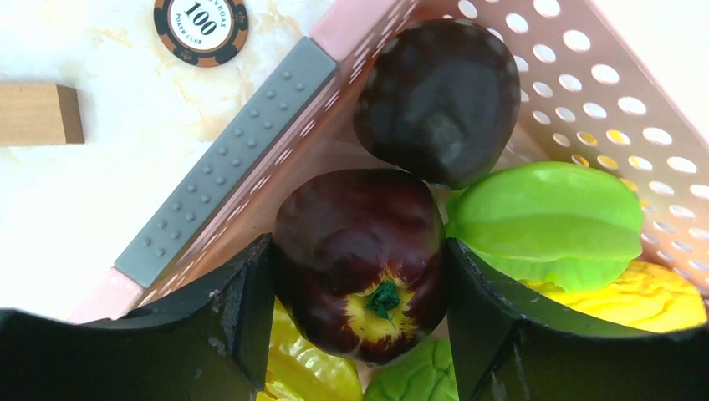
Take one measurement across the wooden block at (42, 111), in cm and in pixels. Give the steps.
True size ≈ 2.5 cm
Opposite edges: (42, 83), (42, 144)
Size in pixels = 144 - 83 = 61 px
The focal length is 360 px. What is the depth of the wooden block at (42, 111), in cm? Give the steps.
Distance = focal length · true size / size in pixels = 360 · 2.5 / 61 = 14.8 cm
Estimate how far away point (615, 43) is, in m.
0.104
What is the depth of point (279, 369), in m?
0.141
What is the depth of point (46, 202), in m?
0.166
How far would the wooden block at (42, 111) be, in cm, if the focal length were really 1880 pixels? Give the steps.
Distance = focal length · true size / size in pixels = 1880 · 2.5 / 61 = 77.0 cm
